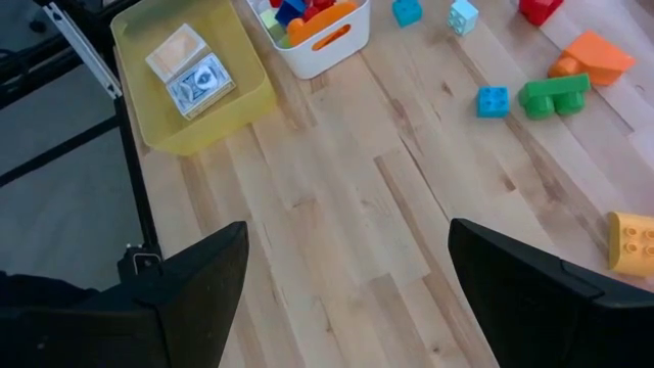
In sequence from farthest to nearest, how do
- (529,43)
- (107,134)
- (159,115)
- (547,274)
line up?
(107,134) → (159,115) → (529,43) → (547,274)

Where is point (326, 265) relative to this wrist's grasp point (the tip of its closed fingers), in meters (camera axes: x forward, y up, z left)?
(0.298, -0.084, 0.009)

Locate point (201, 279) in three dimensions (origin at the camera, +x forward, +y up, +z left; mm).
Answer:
(73, -22, 27)

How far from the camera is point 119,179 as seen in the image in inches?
60.80

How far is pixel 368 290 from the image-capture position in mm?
388

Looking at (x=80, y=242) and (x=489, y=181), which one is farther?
(x=80, y=242)

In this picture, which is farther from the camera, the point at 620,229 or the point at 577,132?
the point at 577,132

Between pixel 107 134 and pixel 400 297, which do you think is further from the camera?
pixel 107 134

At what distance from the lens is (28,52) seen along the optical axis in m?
0.612

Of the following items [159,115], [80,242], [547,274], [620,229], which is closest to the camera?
[547,274]

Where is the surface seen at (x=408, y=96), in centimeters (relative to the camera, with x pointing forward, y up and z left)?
(44.4, 11.3, -11.1)

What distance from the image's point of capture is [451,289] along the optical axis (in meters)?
0.370

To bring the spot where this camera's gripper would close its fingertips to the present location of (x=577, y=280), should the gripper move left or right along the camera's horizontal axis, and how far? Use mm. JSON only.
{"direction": "right", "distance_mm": 39}

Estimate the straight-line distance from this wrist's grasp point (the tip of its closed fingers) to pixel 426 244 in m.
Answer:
0.305

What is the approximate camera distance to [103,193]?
5.059 ft

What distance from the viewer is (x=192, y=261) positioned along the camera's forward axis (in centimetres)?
7.6

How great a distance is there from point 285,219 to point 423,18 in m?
0.342

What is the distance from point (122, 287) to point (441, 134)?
410 millimetres

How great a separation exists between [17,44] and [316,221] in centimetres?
257.3

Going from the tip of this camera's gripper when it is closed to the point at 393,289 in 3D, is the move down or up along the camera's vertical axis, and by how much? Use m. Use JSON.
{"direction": "down", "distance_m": 0.107}

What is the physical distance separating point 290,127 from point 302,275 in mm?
203

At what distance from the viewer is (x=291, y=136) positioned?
466 millimetres

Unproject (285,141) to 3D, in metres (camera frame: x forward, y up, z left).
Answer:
(0.466, 0.055, 0.055)

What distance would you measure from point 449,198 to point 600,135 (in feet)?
0.609

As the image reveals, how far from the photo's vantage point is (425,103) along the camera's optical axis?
43.6cm

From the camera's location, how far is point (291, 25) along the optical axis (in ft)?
1.455

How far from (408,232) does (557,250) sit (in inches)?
6.25
